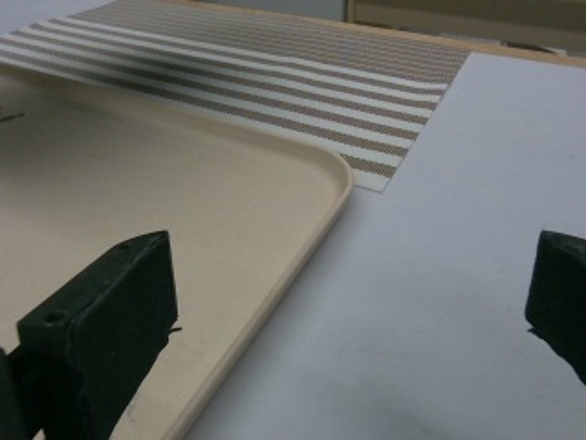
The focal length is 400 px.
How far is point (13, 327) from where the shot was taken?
0.516 feet

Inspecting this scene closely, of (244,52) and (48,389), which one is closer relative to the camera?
(48,389)

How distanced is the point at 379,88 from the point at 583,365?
0.27 metres

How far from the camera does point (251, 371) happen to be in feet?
0.46

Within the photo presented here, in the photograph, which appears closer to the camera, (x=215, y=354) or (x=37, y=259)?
(x=215, y=354)

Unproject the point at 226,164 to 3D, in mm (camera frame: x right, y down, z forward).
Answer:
(-38, -33, 234)

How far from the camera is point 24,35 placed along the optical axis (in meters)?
0.43

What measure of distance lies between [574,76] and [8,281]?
1.343 feet

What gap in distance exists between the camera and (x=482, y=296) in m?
0.16

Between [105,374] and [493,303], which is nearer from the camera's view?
[105,374]

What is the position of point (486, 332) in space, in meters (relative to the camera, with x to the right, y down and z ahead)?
(0.074, 0.043, 0.148)

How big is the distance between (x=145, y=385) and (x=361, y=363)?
0.246 ft

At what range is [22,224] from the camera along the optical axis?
20.2cm

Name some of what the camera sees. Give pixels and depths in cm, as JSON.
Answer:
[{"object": "white table cover", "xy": [515, 204], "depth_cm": 20.2}]

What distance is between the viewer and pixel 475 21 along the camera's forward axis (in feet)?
4.04

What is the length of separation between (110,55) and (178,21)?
115mm

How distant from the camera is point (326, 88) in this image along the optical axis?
310 millimetres

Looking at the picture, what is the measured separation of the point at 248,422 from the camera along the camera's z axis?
0.13m
